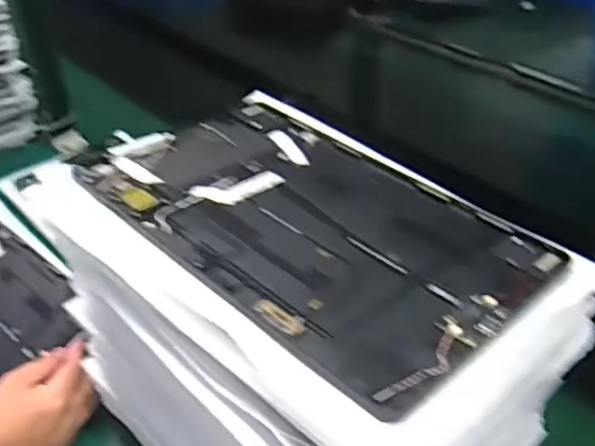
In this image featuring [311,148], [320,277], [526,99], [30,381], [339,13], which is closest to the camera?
[320,277]

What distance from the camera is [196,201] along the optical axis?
0.382 m

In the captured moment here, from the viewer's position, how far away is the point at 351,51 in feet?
4.796

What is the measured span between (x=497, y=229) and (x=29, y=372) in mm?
403

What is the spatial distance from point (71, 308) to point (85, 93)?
683 mm

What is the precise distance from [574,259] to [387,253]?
10.2 centimetres

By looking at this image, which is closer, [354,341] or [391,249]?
[354,341]

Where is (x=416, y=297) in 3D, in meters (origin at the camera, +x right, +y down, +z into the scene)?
(0.060, 0.038, 0.330)

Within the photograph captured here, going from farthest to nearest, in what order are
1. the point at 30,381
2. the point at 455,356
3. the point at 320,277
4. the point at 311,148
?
the point at 30,381
the point at 311,148
the point at 320,277
the point at 455,356

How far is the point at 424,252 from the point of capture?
36.2cm

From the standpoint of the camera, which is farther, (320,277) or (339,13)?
(339,13)

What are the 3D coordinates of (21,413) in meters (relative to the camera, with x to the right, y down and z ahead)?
(-0.227, 0.157, 0.500)

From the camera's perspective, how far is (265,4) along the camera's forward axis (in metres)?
1.463

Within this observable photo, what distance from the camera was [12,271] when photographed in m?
0.664

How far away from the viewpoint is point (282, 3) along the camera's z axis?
4.766ft

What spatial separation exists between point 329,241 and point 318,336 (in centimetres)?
7.9

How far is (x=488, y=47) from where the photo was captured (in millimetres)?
1536

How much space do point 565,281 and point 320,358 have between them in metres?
0.151

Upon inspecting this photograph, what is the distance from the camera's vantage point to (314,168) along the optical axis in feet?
1.412

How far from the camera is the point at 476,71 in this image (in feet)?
4.362

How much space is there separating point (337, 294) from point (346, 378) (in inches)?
2.33

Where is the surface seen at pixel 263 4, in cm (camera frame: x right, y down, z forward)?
(-8.0, -49.2, 146.3)
